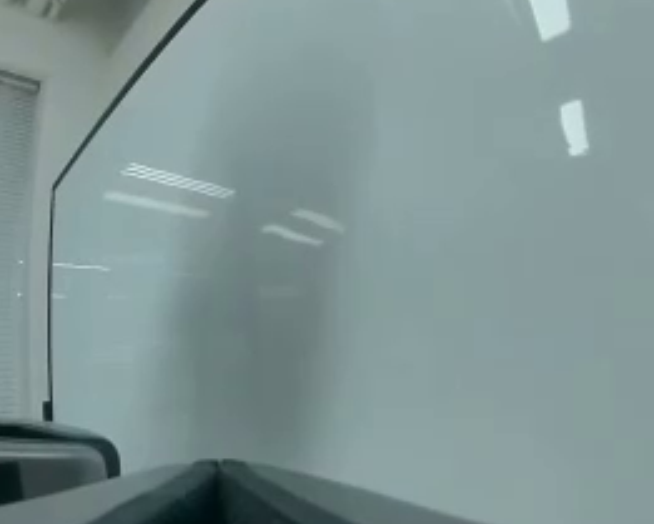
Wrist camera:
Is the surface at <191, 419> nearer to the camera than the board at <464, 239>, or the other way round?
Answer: Between the board at <464, 239> and the surface at <191, 419>, the one closer to the camera is the board at <464, 239>.
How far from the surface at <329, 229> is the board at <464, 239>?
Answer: Going straight from the board at <464, 239> to the surface at <329, 229> covers 0.107 meters.
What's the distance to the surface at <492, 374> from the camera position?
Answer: Seen from the camera, the surface at <492, 374> lies at a depth of 0.230 meters.
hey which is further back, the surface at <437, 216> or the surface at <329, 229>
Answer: Of the surface at <437, 216> and the surface at <329, 229>, the one sitting further away is the surface at <329, 229>.
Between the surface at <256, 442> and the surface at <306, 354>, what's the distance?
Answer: The real-world distance between the surface at <256, 442> and the surface at <306, 354> is approximately 0.105 meters.
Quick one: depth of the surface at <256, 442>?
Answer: In this image, the depth of the surface at <256, 442> is roughly 0.330 meters.
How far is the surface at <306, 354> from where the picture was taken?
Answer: Measured from the camera, the surface at <306, 354> is 0.311 meters away.
